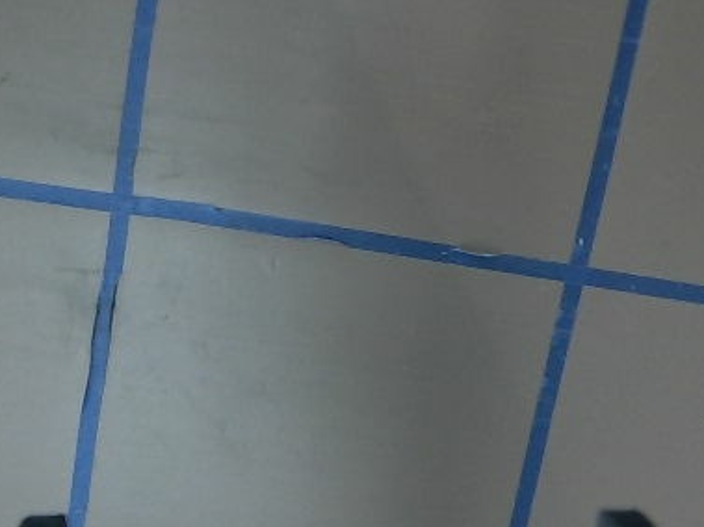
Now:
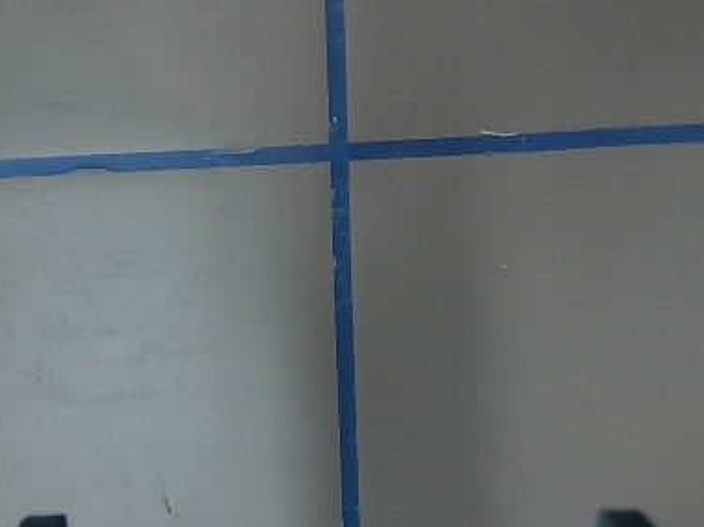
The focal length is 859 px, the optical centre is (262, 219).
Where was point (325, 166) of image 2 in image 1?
[559, 285]
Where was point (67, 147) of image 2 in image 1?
[308, 213]
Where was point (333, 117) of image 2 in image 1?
[579, 239]
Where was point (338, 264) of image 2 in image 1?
[547, 383]
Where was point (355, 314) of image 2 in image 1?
[550, 435]
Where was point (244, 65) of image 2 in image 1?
[503, 170]
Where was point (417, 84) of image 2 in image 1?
[670, 225]
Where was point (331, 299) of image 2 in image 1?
[530, 416]
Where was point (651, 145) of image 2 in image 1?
out of view
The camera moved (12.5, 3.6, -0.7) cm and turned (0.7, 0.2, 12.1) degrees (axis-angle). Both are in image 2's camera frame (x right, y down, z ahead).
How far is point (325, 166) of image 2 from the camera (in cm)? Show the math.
In image 1: (559, 285)
Lens distortion: small
Corrected for the turn = (559, 285) rotated by (-0.7, -0.2, -12.1) degrees = (564, 232)
Disparity in x = 564 - 325 = 239 px
Pixels from centre = 564 - 262 = 302 px
Depth = (focal length * move right - pixels from centre * move ahead) / disparity = (859 * 12.5 - 302 * (-0.7)) / 239 = (10737.5 - (-211.4)) / 239 = 10948.9 / 239 = 45.8 cm
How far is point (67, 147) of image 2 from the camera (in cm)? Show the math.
In image 1: (308, 213)
Lens distortion: small
Corrected for the turn = (308, 213) rotated by (-0.7, -0.2, -12.1) degrees = (304, 214)
Disparity in x = 304 - 67 = 237 px
Pixels from centre = 304 - 262 = 42 px
Depth = (focal length * move right - pixels from centre * move ahead) / disparity = (859 * 12.5 - 42 * (-0.7)) / 237 = (10737.5 - (-29.4)) / 237 = 10766.9 / 237 = 45.4 cm
